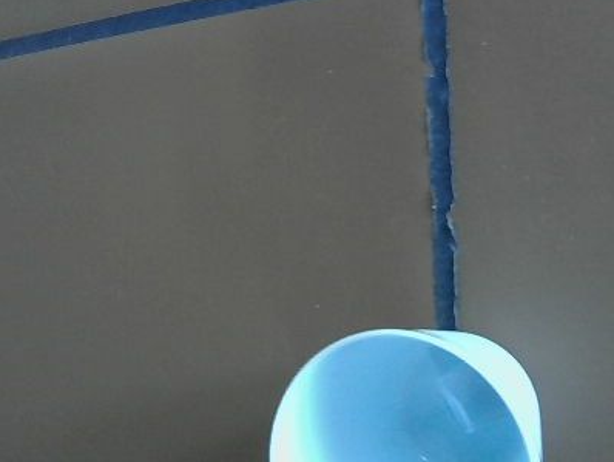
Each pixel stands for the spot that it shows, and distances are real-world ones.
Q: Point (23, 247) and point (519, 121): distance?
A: 10.0in
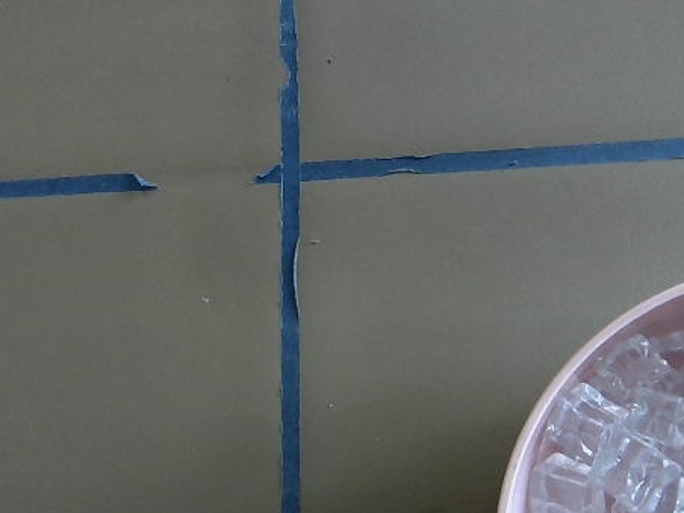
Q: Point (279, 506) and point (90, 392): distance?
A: 4.7in
